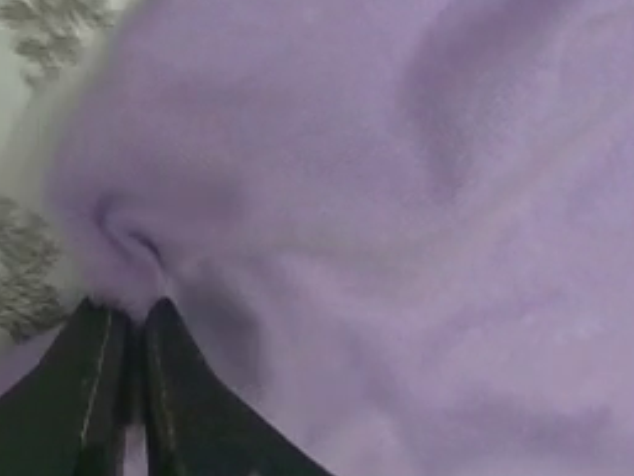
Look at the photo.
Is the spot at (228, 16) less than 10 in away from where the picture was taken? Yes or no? Yes.
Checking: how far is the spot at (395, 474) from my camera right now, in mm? 196 mm.
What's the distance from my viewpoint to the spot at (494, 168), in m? 0.169 m.
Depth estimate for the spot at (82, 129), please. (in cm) 14.2 cm.
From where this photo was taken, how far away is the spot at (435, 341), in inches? 7.2 in.
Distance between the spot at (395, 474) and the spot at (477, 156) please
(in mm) 67 mm.
